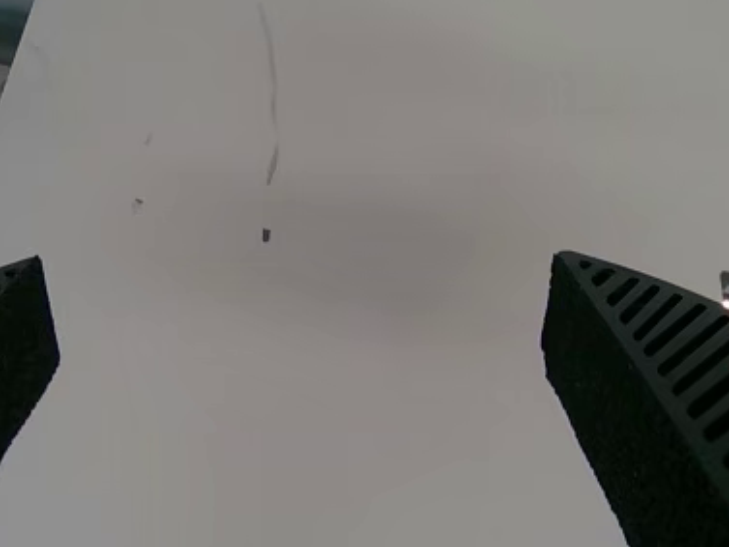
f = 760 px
- Can you tell how far the spot at [548, 389] is from the camera?
(1) 9.4 inches
(2) 13.5 inches
- 2
- How far would I have to move to get from the spot at [548, 389] to the spot at [523, 223] in a straight line?
(1) 3.3 inches
(2) 2.3 inches
(3) 6.6 inches
(4) 4.6 inches
- 1
- How far away from the viewer does the spot at [523, 223] sit?
(1) 3.0 inches
(2) 6.7 inches
(3) 14.7 inches
- 3
- depth from camera for the spot at [171, 256]
(1) 12.8 inches
(2) 7.6 inches
- 1
- From the camera's point of view, which is nearer: the spot at [84, 486] or the spot at [256, 263]?
(1) the spot at [256, 263]
(2) the spot at [84, 486]
- 2
- Determine the distance from the spot at [171, 256] to the spot at [256, 263].
(1) 1.5 inches
(2) 2.1 inches
- 1
- How far off is the spot at [171, 430] from whoever took this picture?
(1) 32.5 inches
(2) 53.9 inches
(3) 19.6 inches
(4) 11.8 inches
- 4
- Judge whether the spot at [144, 352] lies more than 8.7 inches away from the camera.
(1) Yes
(2) No
- 1
